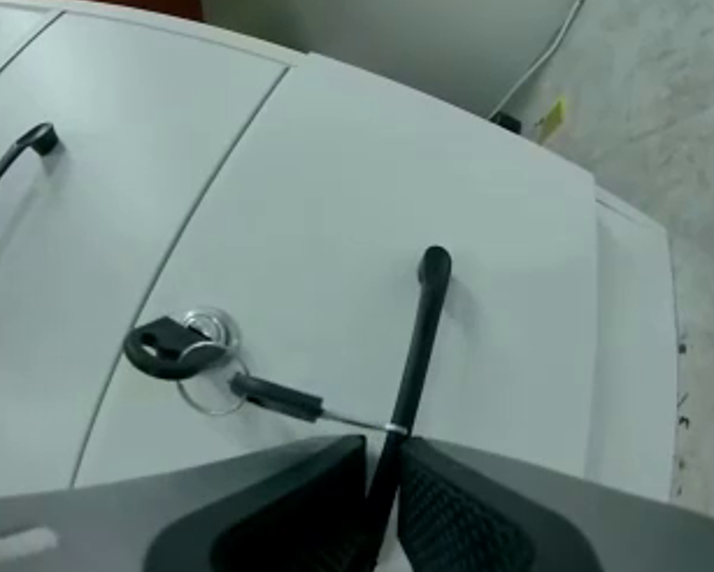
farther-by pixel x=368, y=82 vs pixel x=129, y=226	4.3 centimeters.
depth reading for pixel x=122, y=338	12.1 centimeters.
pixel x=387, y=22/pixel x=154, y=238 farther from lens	Pixel x=387, y=22.
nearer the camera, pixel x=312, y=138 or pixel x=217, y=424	Pixel x=217, y=424.
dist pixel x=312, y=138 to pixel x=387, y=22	60.6 centimeters.
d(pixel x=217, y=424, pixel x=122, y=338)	4.9 centimeters.
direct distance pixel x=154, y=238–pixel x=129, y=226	1.3 centimeters.
